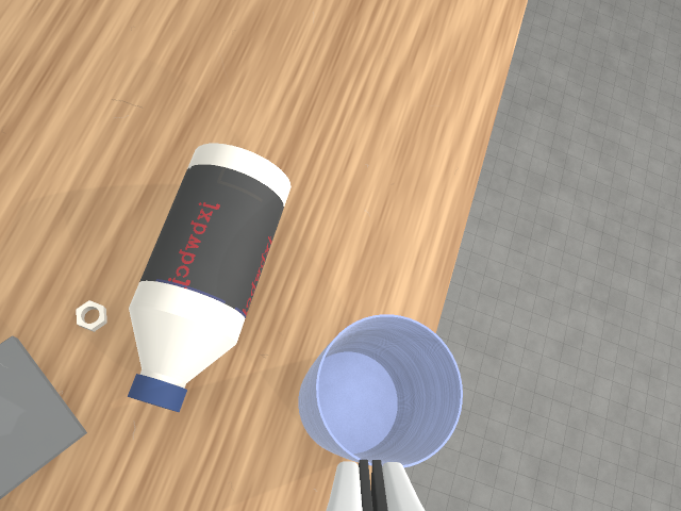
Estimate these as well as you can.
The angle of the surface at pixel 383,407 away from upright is 90 degrees.
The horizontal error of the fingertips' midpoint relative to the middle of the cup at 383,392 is 5.1 centimetres.
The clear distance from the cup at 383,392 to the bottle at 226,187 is 4.6 centimetres.
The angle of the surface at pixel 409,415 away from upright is 2 degrees.
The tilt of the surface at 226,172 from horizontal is 8 degrees.
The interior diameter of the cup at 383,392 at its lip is 7.0 centimetres.
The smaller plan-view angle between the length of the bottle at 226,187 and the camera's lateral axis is 74 degrees.
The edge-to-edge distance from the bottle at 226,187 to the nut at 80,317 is 2.4 centimetres.
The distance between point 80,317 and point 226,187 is 12.3 centimetres.
